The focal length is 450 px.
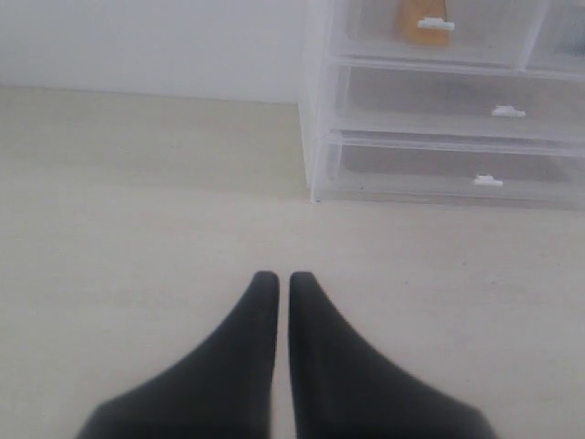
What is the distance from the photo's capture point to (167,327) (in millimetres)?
313

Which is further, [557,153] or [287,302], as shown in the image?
[557,153]

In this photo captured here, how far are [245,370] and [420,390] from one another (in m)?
0.026

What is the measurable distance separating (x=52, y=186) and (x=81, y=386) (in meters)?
0.227

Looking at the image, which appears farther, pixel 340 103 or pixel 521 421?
pixel 340 103

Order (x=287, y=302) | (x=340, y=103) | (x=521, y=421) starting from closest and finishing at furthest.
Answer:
(x=287, y=302) < (x=521, y=421) < (x=340, y=103)

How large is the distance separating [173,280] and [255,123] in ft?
0.902

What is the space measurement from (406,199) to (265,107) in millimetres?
249

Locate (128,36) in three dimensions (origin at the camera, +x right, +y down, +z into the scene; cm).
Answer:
(-19.2, -19.3, 53.8)

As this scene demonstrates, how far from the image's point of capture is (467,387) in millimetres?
294

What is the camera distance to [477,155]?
43.5 centimetres

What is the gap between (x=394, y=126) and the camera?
393 mm

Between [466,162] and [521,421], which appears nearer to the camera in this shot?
[521,421]

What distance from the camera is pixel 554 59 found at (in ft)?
1.271

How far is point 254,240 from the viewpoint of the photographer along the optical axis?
0.391m

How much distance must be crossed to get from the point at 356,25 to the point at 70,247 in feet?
0.951

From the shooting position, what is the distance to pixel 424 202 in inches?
18.14

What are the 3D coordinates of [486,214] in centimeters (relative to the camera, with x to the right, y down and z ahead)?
(19.8, 1.6, 45.8)

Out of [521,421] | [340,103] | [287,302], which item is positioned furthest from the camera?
[340,103]

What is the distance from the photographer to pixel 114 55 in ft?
1.807

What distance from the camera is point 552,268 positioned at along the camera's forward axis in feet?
1.306

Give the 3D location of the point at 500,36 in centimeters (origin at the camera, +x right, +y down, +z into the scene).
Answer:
(17.1, -13.2, 37.0)

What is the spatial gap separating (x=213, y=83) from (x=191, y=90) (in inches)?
1.18
